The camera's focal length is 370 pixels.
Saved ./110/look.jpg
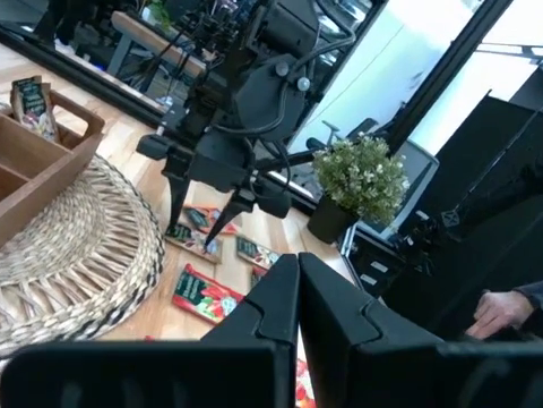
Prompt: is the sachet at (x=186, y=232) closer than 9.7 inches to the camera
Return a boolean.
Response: false

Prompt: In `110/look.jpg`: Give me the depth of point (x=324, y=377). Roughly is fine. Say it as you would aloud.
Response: three inches

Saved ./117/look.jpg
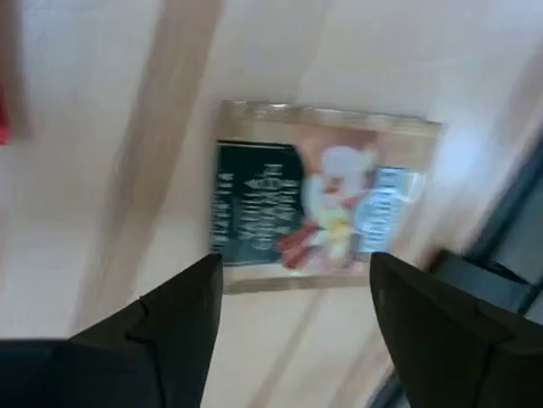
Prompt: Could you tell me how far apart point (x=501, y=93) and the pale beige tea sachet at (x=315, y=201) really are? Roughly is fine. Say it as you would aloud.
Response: three inches

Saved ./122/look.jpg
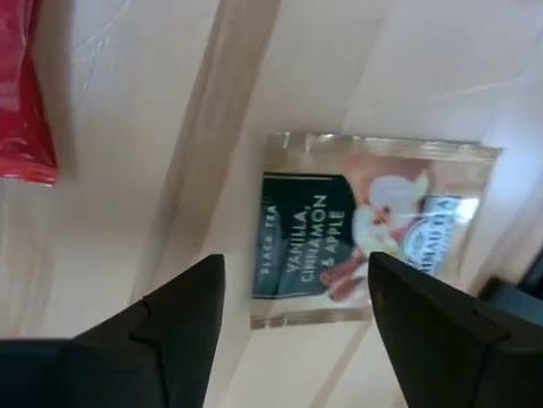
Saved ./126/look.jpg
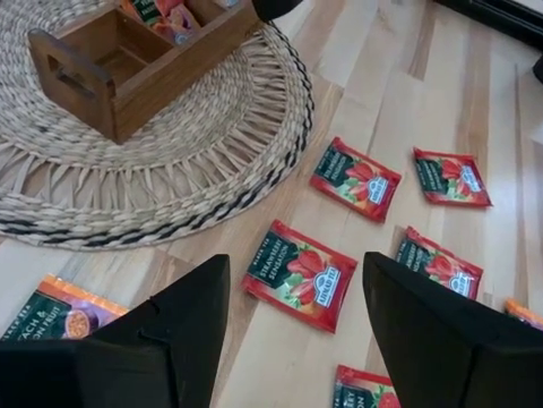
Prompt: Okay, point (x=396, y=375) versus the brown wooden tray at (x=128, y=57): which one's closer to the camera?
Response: point (x=396, y=375)

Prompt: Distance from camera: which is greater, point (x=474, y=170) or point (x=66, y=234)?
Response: point (x=474, y=170)

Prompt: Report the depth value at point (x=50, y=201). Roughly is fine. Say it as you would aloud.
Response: ten inches

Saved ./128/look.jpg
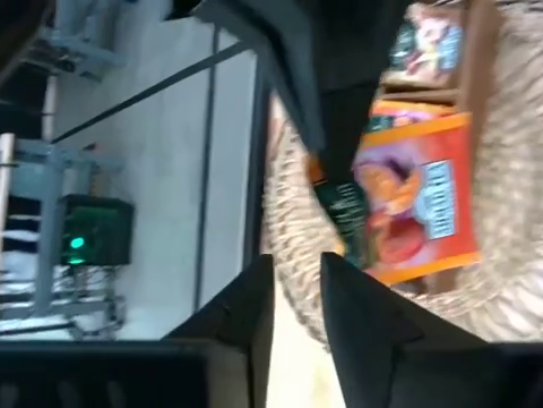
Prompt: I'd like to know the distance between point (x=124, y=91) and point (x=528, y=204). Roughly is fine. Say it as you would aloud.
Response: one hundred twenty-four inches

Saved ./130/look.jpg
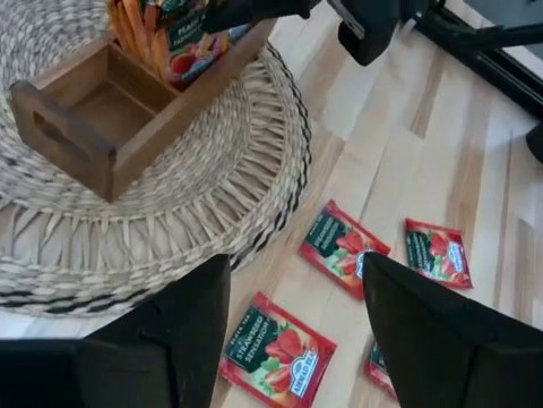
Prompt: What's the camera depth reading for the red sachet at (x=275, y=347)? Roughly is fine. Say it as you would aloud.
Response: eleven inches

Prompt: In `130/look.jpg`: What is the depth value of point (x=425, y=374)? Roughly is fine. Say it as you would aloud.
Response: three inches

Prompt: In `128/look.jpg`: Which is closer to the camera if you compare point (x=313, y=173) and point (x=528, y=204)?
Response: point (x=313, y=173)

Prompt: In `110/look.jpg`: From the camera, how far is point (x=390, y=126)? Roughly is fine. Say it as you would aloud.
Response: thirty-one inches

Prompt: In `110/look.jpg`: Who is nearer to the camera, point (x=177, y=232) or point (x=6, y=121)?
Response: point (x=6, y=121)

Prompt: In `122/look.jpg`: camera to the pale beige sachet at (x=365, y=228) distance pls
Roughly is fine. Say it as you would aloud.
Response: five inches

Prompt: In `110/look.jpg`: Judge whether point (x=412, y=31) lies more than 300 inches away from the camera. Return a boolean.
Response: false

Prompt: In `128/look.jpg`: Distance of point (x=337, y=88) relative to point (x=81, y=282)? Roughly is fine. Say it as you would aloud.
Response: one hundred eighteen inches

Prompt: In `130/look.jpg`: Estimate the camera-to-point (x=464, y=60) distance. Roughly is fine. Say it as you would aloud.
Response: twenty-two inches

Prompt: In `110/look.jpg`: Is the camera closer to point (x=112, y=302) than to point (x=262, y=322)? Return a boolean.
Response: false

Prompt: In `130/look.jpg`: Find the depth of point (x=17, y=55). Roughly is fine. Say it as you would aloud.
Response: eleven inches

